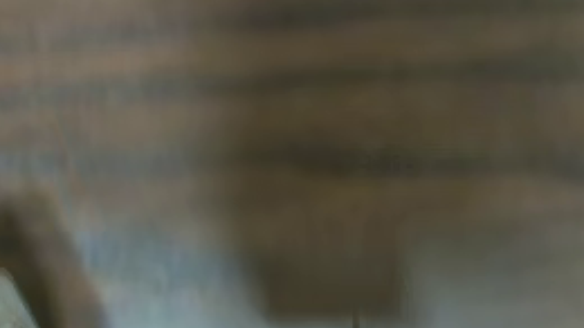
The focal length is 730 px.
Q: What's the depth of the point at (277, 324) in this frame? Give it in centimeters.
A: 13.9 cm
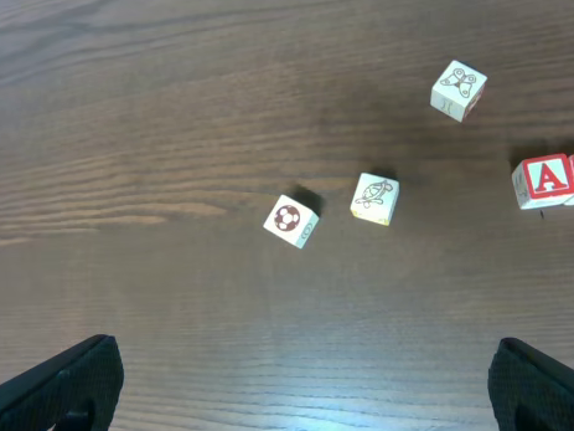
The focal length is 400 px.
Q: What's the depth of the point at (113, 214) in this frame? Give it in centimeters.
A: 40.1 cm
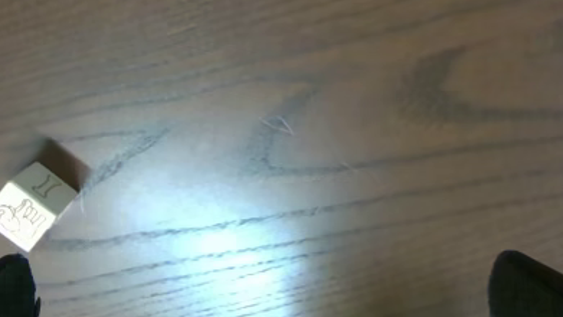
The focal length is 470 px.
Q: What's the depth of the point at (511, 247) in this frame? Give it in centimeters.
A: 27.6 cm
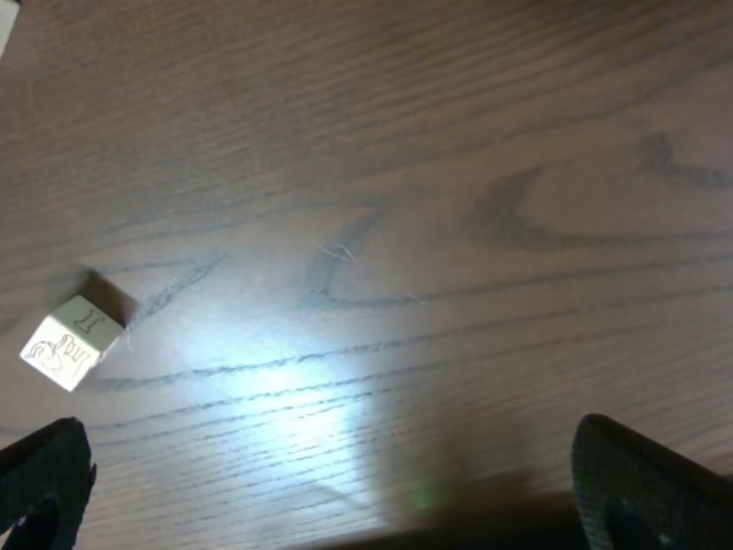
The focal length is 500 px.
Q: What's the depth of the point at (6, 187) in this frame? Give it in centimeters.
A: 23.0 cm
